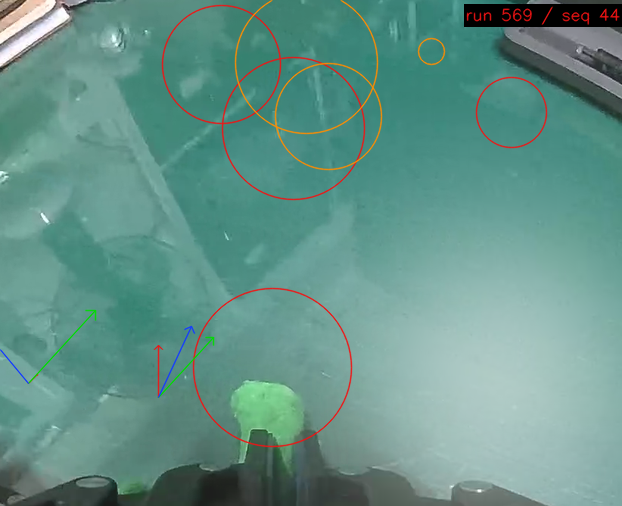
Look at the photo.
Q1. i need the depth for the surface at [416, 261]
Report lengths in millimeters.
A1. I'd say 227mm.

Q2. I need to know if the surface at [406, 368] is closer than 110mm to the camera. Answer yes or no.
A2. no

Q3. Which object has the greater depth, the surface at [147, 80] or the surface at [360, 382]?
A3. It's the surface at [147, 80].

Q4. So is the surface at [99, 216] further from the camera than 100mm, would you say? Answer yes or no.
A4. yes

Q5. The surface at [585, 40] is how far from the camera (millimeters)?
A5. That's 270mm.

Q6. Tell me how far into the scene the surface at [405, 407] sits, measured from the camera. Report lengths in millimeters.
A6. The camera is 197mm from the surface at [405, 407].

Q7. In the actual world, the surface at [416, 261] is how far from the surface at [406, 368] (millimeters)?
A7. 46mm or so.

